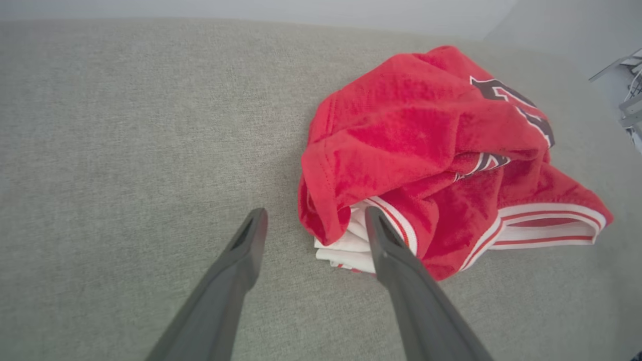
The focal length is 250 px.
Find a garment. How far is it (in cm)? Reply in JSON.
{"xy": [426, 145], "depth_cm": 16.8}
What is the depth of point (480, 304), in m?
0.20
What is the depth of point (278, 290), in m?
0.17
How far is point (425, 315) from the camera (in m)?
0.06
